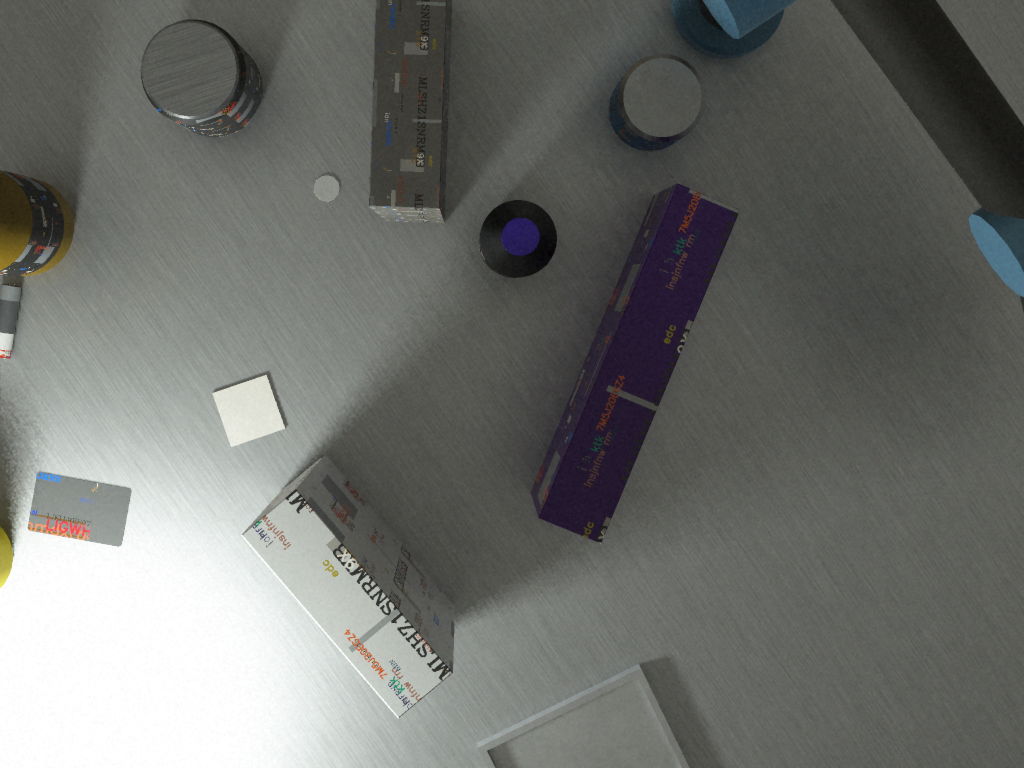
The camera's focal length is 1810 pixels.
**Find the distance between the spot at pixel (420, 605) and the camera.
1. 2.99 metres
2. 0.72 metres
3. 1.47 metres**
3

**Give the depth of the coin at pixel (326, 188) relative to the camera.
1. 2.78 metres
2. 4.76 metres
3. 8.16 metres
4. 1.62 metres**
4

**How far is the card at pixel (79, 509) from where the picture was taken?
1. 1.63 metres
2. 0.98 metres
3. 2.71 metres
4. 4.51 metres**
1

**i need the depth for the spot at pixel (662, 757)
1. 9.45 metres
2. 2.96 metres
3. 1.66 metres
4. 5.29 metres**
3

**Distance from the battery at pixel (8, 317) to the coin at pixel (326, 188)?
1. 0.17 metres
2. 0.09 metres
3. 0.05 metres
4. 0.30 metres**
4

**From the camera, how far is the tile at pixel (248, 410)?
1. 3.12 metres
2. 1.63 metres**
2

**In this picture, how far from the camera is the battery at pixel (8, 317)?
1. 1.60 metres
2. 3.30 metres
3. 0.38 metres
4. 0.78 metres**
1

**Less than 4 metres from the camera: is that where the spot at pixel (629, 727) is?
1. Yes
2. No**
1

